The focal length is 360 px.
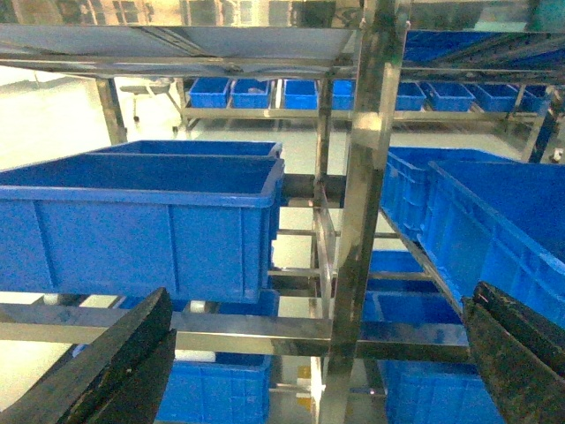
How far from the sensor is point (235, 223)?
487mm

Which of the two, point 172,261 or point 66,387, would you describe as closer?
point 66,387

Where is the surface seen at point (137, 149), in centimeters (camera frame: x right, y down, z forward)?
(-45.4, -21.1, 105.8)

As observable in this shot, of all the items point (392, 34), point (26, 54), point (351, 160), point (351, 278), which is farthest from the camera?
point (26, 54)

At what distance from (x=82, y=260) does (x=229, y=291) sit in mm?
222

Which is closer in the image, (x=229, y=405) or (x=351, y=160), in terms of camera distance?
(x=351, y=160)

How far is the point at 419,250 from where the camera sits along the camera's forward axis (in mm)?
767

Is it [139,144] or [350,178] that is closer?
[350,178]

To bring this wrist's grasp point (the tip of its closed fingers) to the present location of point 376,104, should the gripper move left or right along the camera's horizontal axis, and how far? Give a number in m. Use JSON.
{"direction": "right", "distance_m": 0.070}

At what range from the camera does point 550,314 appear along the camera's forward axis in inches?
13.58

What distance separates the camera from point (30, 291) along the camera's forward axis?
0.550m

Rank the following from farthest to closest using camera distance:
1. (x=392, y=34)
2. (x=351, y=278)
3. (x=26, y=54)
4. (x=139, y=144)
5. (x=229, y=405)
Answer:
(x=139, y=144), (x=229, y=405), (x=26, y=54), (x=351, y=278), (x=392, y=34)

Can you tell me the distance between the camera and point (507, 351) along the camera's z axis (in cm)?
8.0

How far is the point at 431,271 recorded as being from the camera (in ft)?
2.246

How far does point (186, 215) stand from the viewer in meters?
0.487

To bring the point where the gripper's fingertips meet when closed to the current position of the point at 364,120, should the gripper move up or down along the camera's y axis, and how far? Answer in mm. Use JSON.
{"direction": "up", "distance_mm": 116}

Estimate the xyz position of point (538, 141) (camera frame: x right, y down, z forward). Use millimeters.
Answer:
(732, -232, 1040)

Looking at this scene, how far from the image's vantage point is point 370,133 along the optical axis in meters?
0.339

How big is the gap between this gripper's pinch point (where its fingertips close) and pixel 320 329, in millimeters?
421

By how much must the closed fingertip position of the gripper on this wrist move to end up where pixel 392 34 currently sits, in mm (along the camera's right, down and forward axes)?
(76, -177, 193)

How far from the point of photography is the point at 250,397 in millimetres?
753

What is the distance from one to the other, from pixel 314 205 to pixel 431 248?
424 mm

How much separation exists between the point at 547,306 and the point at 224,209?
0.379 meters

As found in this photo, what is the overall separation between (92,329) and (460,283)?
0.550m

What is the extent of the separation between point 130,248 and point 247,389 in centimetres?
41.7

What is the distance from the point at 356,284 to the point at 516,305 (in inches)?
13.82

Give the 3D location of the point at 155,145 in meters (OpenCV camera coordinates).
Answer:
(-0.411, -0.231, 1.092)
